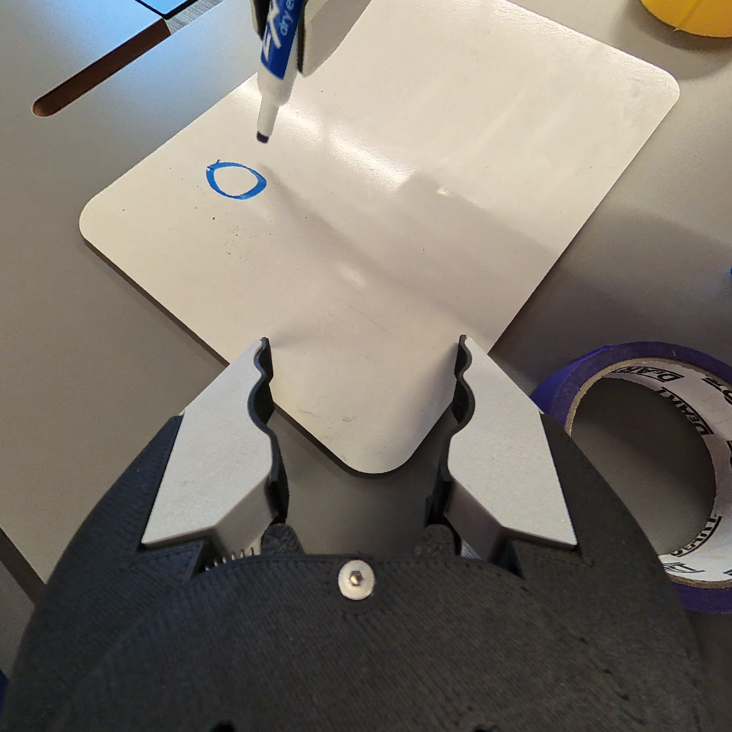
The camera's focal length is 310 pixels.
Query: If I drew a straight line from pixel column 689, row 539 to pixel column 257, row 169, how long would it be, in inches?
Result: Approx. 11.1 inches.
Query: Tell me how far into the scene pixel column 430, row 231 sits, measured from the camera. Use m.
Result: Approx. 0.172 metres.
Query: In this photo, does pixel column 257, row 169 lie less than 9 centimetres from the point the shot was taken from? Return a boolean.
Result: False
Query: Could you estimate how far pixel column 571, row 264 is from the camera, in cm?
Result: Approx. 16.7 centimetres.
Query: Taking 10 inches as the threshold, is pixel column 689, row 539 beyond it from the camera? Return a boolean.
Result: False
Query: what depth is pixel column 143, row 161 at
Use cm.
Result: Approx. 18.8 centimetres.
